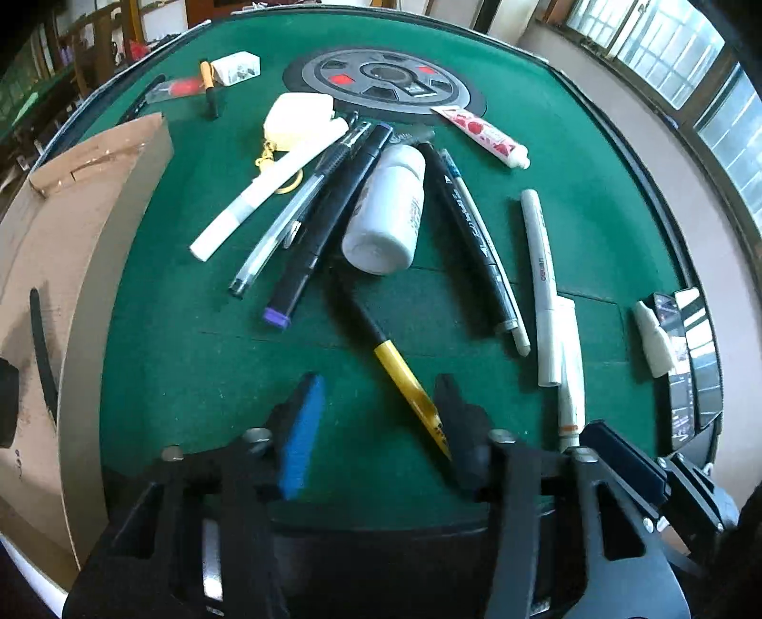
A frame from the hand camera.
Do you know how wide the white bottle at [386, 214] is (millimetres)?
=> That'd be about 33 mm.
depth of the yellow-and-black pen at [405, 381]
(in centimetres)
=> It's about 13.2 cm away.
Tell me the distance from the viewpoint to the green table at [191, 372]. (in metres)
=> Maybe 0.121 m.
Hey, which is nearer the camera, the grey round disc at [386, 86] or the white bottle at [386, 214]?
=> The white bottle, by the look of it.
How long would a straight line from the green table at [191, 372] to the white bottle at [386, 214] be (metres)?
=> Roughly 0.121 m in a straight line.
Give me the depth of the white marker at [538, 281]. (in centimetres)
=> 16.3 cm, roughly.
